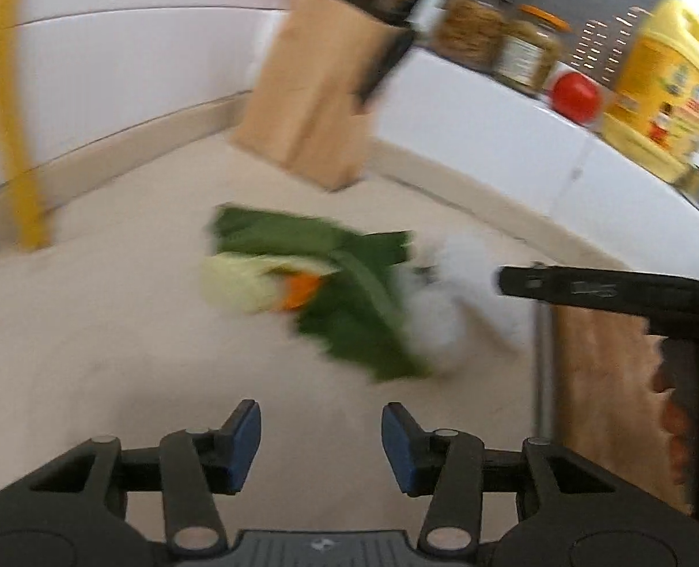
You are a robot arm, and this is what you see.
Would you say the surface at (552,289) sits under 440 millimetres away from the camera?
Yes
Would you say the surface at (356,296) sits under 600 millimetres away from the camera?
Yes
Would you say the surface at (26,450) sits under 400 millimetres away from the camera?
Yes
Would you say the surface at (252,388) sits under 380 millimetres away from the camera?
Yes
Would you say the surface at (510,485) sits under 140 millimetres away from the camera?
Yes
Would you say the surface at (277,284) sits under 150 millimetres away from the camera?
No
